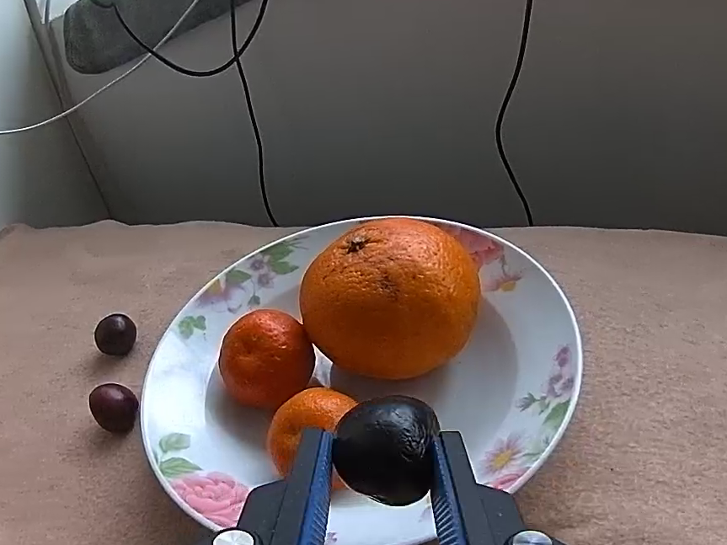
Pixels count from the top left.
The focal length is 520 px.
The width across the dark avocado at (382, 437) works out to 0.9 inches.
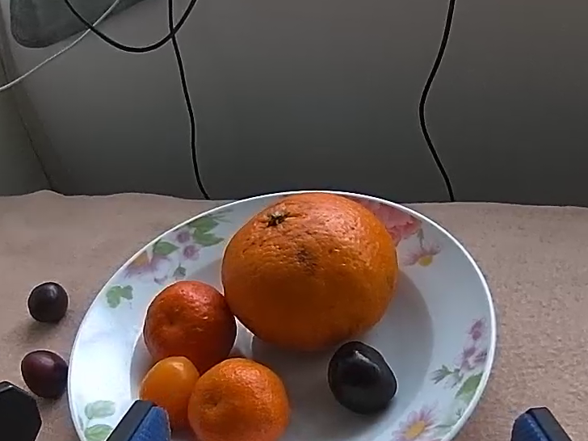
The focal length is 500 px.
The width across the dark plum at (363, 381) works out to 1.1 inches.
